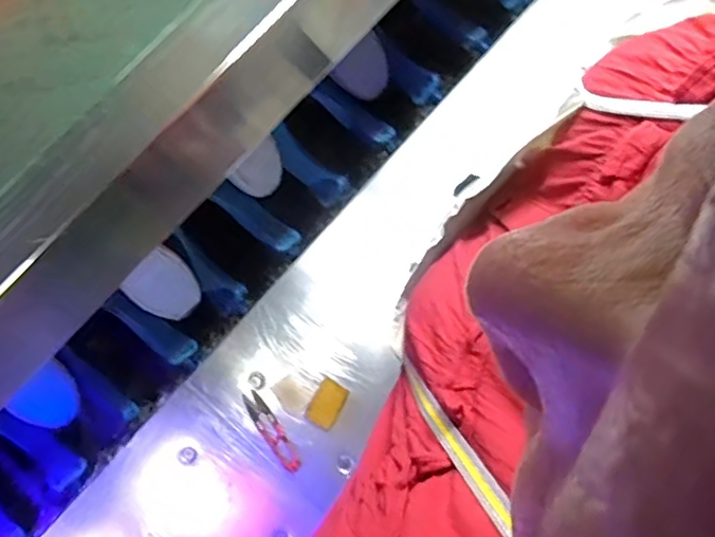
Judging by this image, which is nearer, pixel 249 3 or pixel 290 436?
pixel 249 3

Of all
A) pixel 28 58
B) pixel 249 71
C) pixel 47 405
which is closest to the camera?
pixel 28 58

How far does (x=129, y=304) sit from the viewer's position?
2.544ft

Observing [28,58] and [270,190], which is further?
[270,190]

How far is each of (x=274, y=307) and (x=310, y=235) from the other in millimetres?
196

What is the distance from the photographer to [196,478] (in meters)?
0.712

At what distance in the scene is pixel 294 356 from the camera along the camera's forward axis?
72.5 cm

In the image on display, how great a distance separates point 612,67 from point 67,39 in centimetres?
29.3

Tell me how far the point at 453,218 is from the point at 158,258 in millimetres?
515

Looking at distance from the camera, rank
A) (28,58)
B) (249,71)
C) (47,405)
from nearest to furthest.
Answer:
1. (28,58)
2. (249,71)
3. (47,405)

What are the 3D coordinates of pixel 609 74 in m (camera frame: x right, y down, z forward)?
(0.128, -0.098, 0.313)

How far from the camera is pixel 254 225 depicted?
0.797 meters

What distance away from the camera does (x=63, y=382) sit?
2.508ft

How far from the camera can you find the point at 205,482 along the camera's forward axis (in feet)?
2.333

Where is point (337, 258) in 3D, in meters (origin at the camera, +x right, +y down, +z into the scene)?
(-0.024, -0.012, 0.756)

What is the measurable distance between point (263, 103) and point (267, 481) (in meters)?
0.427

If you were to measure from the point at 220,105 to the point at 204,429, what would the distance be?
0.366 m

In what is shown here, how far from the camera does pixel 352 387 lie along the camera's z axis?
71.8cm

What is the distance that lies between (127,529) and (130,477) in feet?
0.186

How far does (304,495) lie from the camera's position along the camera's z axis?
70.0cm

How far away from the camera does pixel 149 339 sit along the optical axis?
0.785m

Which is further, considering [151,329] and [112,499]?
[151,329]

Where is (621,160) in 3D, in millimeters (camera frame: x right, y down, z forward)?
(117, -48, 273)
